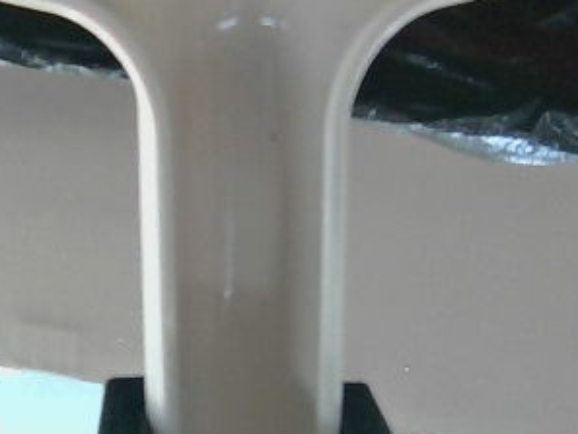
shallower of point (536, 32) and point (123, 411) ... point (123, 411)
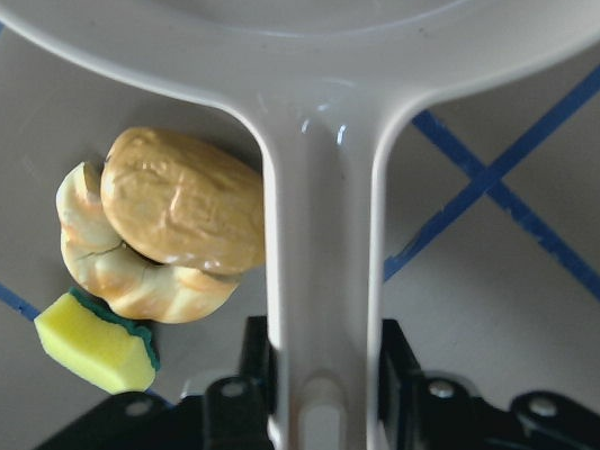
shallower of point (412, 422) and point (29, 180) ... point (412, 422)
